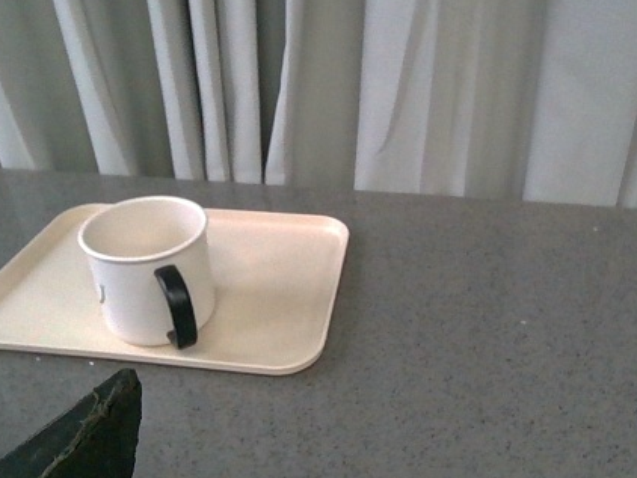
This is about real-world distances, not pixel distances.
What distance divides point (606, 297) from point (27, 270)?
530 mm

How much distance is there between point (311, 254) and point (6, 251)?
1.008 ft

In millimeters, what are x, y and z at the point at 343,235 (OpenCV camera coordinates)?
(25, -3, 606)

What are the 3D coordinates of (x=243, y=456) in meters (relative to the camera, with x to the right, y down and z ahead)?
(-0.048, 0.139, 0.383)

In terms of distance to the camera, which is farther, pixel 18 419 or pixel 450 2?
pixel 450 2

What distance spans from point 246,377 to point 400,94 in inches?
13.04

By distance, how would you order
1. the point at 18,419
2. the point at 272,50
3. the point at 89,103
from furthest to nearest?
1. the point at 89,103
2. the point at 272,50
3. the point at 18,419

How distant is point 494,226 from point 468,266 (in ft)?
0.280

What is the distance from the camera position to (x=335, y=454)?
38.0 centimetres

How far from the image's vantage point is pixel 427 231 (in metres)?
0.625

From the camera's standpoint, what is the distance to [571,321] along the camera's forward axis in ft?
1.601

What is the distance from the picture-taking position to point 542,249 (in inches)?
23.08

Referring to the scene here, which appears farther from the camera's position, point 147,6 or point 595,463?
point 147,6

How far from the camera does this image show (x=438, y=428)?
0.395 m

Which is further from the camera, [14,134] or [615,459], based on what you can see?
[14,134]

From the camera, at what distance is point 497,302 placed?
514 mm

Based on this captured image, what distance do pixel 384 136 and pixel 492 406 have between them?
33.4cm

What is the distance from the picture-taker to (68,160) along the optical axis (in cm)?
80.2

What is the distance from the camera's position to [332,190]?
711 millimetres

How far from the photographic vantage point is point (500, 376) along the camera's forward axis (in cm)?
43.5

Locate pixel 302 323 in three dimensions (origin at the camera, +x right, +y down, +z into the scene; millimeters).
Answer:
(-13, 70, 496)

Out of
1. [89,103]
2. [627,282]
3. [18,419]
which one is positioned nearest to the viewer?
[18,419]

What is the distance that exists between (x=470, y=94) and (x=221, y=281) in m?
0.315
